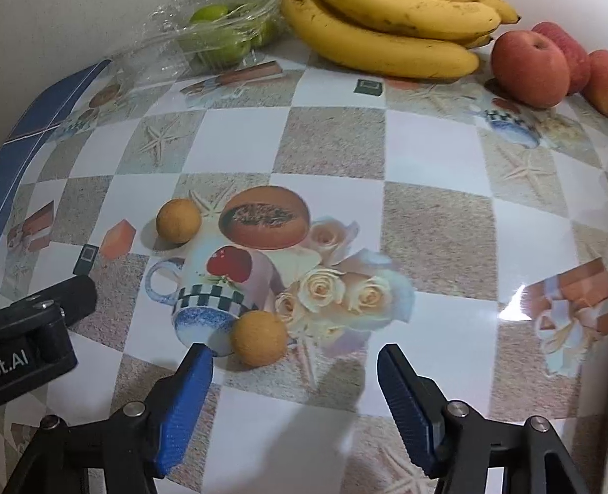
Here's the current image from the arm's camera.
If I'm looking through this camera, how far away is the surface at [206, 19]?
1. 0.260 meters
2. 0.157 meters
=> 1. 0.260 meters
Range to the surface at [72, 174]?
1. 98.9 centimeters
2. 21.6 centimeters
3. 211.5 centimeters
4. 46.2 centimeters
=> 2. 21.6 centimeters
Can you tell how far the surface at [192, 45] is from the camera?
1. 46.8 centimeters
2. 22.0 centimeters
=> 2. 22.0 centimeters
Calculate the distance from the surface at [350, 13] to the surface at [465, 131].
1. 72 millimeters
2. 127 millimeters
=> 2. 127 millimeters
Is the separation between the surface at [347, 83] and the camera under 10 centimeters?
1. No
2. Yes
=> 1. No
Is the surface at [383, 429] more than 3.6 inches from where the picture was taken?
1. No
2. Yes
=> 2. Yes
